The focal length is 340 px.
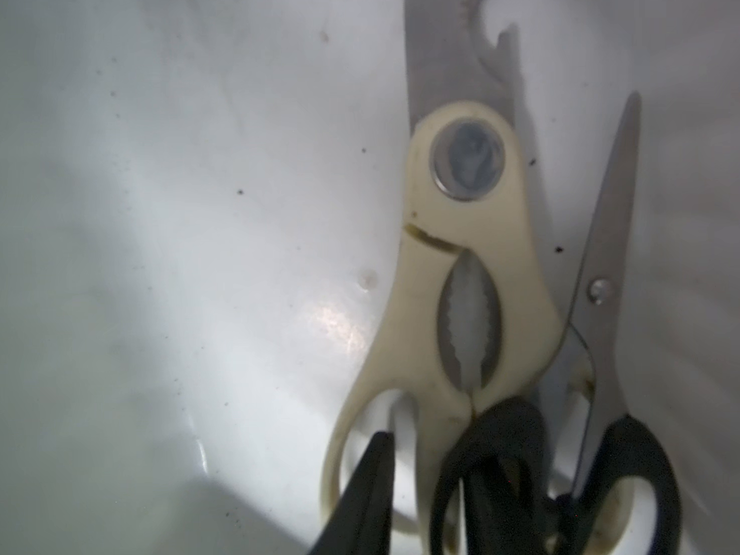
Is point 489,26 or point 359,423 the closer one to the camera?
point 489,26

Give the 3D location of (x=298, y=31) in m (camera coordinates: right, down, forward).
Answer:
(-0.017, -0.055, 0.083)

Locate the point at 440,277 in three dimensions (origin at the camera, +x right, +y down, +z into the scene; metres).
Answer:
(0.016, 0.000, 0.074)

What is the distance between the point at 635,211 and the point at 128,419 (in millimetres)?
155

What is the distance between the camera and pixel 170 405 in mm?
114

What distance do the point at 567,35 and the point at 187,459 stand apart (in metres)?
0.156

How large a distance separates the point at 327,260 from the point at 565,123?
69mm

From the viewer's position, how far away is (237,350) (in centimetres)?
10.6

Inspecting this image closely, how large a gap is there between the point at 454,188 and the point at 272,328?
0.064 meters

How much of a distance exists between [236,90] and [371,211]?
4.4 centimetres

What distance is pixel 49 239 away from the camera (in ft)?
0.338

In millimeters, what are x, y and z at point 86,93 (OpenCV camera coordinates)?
(-72, -44, 95)

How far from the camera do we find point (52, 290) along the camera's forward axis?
0.104 m

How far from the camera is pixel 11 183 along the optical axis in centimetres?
10.2

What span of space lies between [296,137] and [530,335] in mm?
74

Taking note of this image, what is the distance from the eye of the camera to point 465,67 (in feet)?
0.248

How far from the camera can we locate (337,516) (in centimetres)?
7.2

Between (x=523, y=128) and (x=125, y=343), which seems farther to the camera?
(x=125, y=343)

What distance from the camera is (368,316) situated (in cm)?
9.7

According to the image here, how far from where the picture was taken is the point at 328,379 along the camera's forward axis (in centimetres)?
10.4
